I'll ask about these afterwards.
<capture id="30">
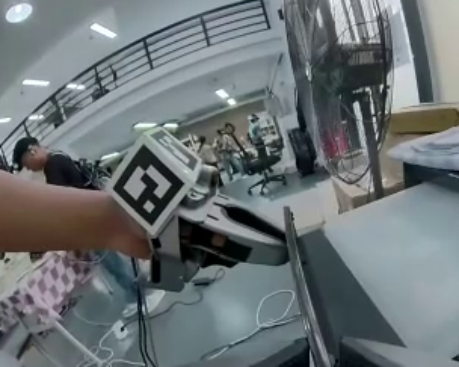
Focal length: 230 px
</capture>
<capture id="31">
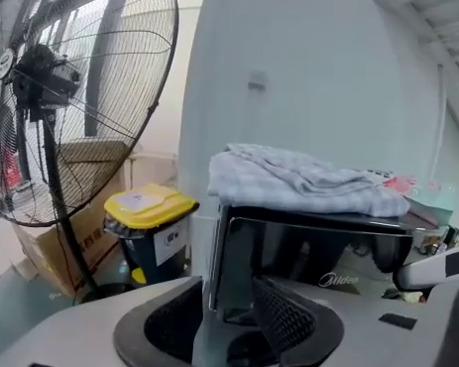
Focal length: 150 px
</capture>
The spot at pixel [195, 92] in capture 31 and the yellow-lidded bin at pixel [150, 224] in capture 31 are 27.7 inches apart.
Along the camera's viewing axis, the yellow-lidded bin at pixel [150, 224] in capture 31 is 21.7 inches out.
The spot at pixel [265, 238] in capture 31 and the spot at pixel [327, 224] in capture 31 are 1.9 inches apart.
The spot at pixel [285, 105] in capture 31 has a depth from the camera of 30.6 inches.
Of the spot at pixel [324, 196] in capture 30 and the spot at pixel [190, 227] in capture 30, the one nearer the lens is the spot at pixel [190, 227] in capture 30.
